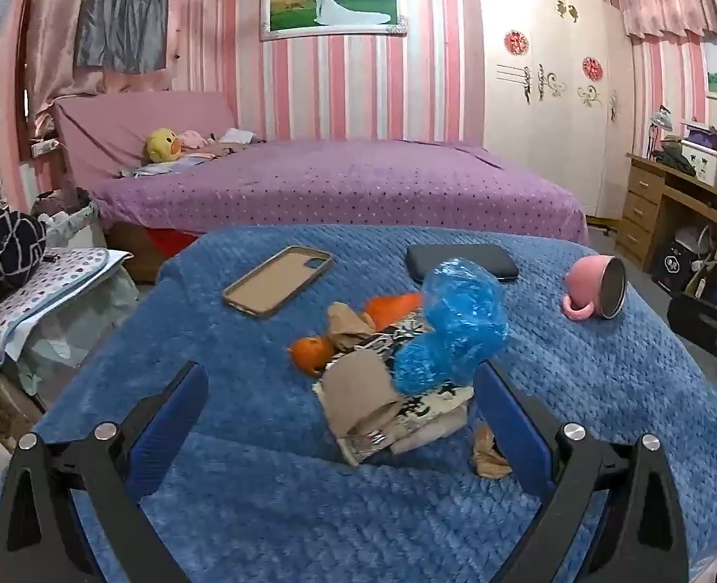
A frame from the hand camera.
- the point at column 266, row 70 z-depth: 2.39 m.
- distance from camera to the point at column 340, row 243: 0.48 m.
- the point at column 347, row 326 camera distance: 0.28 m.
- point-to-point distance the point at column 344, row 137–the point at column 340, row 243: 2.61 m.
- depth difference (the point at column 294, row 21 farther than the point at column 437, row 375): 1.92 m.
- distance camera to the point at column 344, row 137: 2.72 m.
